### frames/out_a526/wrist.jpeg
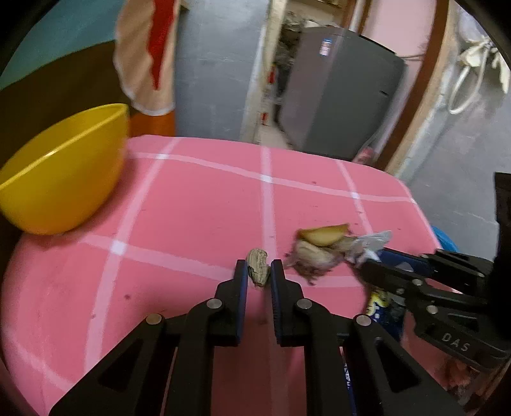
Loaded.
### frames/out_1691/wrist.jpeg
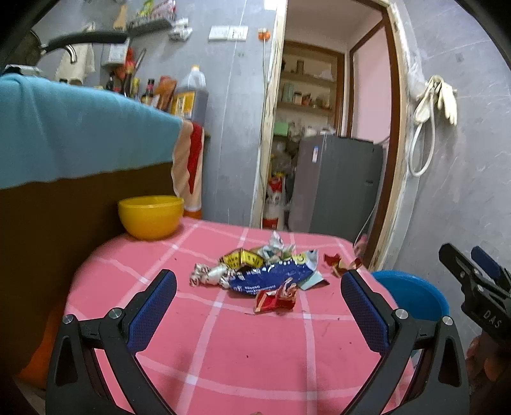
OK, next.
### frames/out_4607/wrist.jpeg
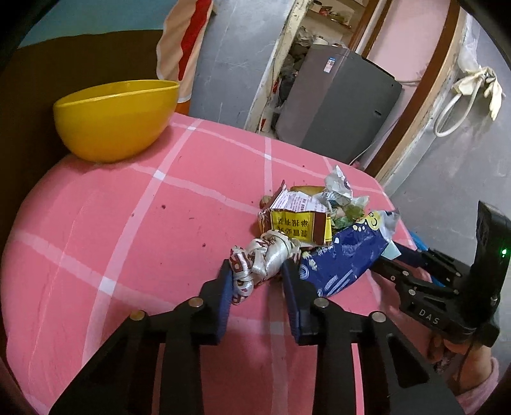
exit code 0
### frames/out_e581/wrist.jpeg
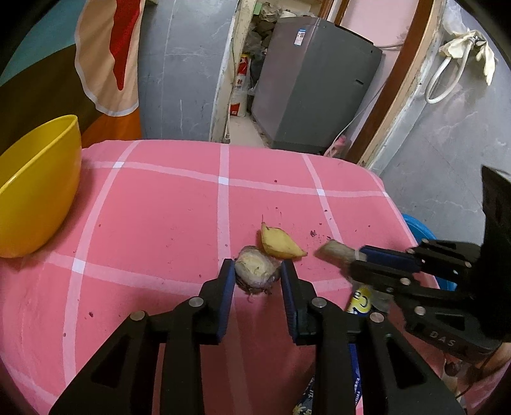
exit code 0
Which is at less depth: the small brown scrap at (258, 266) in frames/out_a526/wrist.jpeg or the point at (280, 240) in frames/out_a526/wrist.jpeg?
small brown scrap at (258, 266) in frames/out_a526/wrist.jpeg
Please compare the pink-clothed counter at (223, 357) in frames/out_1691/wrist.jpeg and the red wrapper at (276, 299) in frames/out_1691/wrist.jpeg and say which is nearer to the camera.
pink-clothed counter
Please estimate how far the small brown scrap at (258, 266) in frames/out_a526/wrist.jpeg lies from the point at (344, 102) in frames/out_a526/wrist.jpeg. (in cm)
106.7
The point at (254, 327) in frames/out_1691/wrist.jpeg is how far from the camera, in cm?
18.5
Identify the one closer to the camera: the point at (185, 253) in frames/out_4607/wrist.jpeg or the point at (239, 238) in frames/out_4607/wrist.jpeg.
point at (185, 253) in frames/out_4607/wrist.jpeg
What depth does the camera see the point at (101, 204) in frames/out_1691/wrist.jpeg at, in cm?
24.7
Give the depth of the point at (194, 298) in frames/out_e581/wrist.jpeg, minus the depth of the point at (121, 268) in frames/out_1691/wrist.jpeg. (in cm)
-13.8
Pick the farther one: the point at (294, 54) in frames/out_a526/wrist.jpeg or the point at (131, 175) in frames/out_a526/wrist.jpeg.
point at (294, 54) in frames/out_a526/wrist.jpeg
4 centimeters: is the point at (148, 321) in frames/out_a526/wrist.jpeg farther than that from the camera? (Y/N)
Y
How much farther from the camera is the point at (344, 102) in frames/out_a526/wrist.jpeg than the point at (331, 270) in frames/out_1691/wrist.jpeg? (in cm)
53.4
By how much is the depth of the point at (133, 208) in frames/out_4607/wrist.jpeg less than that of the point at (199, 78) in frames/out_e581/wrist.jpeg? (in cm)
30.0
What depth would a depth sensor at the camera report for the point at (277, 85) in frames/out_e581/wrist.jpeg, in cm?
94.7
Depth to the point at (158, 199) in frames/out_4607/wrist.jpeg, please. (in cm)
14.0
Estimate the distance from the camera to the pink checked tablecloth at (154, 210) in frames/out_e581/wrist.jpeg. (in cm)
13.6
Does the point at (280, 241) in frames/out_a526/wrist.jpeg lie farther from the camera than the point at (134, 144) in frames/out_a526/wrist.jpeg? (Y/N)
N
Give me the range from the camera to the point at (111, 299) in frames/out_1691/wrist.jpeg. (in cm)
16.7
